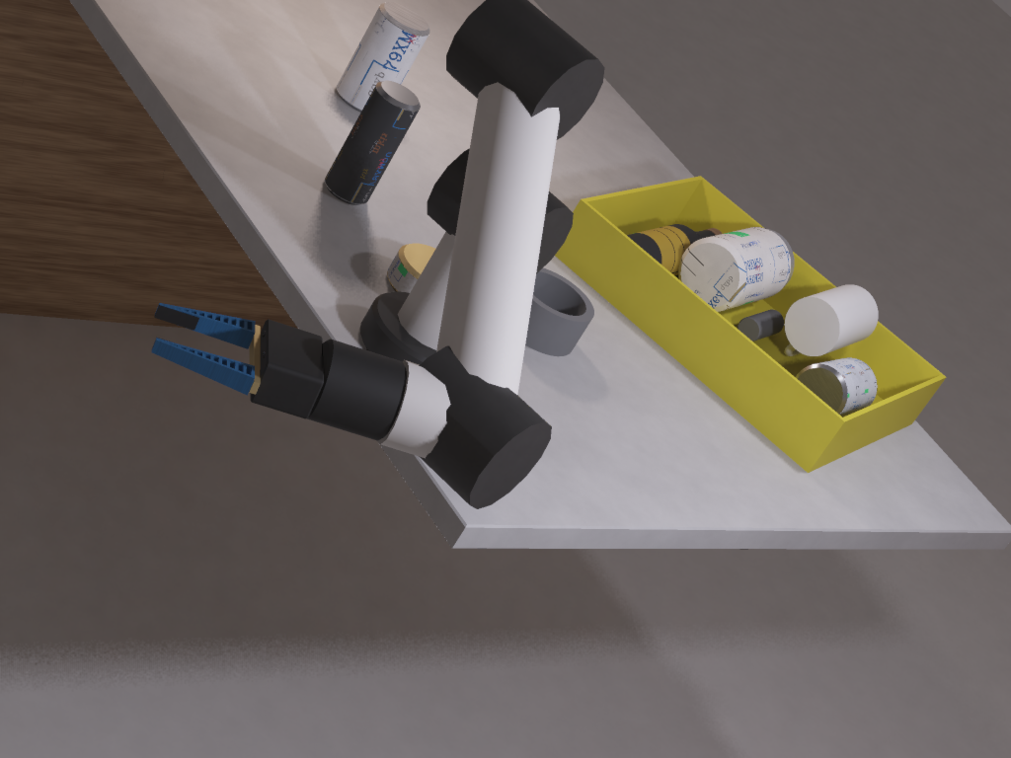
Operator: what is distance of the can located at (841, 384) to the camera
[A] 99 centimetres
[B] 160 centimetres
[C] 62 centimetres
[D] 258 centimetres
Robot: D
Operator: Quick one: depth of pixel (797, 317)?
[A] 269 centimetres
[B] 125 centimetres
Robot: A
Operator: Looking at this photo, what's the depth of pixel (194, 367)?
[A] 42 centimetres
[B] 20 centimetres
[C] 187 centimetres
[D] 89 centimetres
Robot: C
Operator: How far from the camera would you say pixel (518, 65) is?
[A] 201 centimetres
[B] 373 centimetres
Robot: A
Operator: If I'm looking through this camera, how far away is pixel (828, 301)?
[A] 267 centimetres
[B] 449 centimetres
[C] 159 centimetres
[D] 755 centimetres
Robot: A
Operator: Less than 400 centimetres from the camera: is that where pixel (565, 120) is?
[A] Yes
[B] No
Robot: A
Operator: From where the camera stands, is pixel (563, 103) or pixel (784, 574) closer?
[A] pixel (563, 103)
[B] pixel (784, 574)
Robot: A
